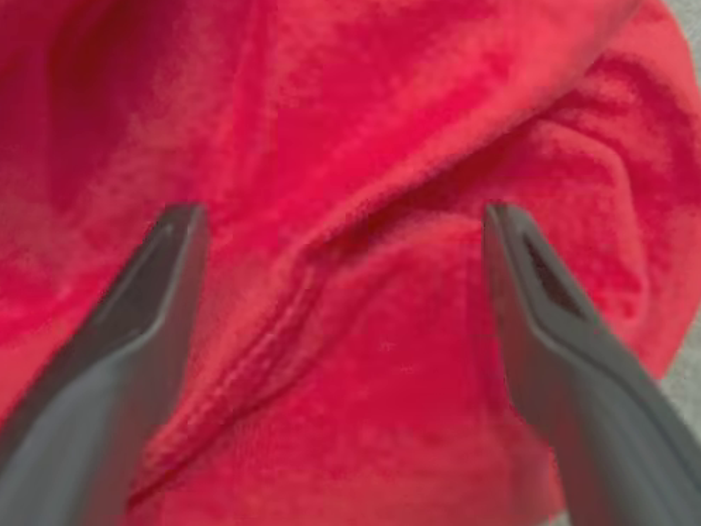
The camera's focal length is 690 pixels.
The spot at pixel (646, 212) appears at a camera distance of 12.5 centimetres.
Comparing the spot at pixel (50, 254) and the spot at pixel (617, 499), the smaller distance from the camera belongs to the spot at pixel (617, 499).
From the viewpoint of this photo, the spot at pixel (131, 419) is 7.9 centimetres away.
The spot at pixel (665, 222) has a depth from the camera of 12.5 centimetres.
